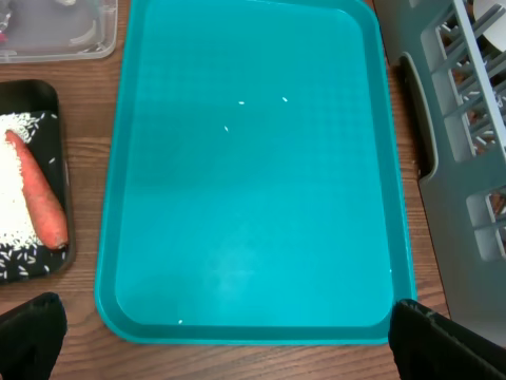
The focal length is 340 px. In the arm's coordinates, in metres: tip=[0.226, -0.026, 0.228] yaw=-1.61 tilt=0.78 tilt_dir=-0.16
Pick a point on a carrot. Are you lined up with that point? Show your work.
Carrot: pixel (45, 211)
Spot straight below the gripper: (195, 305)
Gap right in the image ≈ -0.135 m
Gap up in the image ≈ 0.078 m
Image right, in the arm's axes = (cos(yaw), sin(yaw)) = (cos(-1.61), sin(-1.61)) = (-0.039, -0.999)
Image up, in the arm's axes = (-sin(yaw), cos(yaw)) = (0.999, -0.039)
Move = gap right × image right + gap up × image up = -0.135 × (-0.039, -0.999) + 0.078 × (0.999, -0.039) = (0.083, 0.132) m
Target = tip + move = (0.226, -0.026) + (0.083, 0.132) = (0.309, 0.106) m
Length of the move = √(0.083² + 0.132²) = 0.156 m
Lined up (within 0.02 m)? 0.156 ≥ 0.02, so no
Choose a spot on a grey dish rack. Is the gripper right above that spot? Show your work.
Grey dish rack: pixel (488, 96)
Spot straight below the gripper: (195, 305)
Gap right in the image ≈ 0.250 m
Gap up in the image ≈ 0.179 m
Image right, in the arm's axes = (cos(yaw), sin(yaw)) = (cos(-1.61), sin(-1.61)) = (-0.039, -0.999)
Image up, in the arm's axes = (-sin(yaw), cos(yaw)) = (0.999, -0.039)
Move = gap right × image right + gap up × image up = 0.250 × (-0.039, -0.999) + 0.179 × (0.999, -0.039) = (0.169, -0.257) m
Target = tip + move = (0.226, -0.026) + (0.169, -0.257) = (0.395, -0.283) m
Length of the move = √(0.169² + (-0.257)²) = 0.308 m
Lined up (within 0.02 m)? 0.308 ≥ 0.02, so no
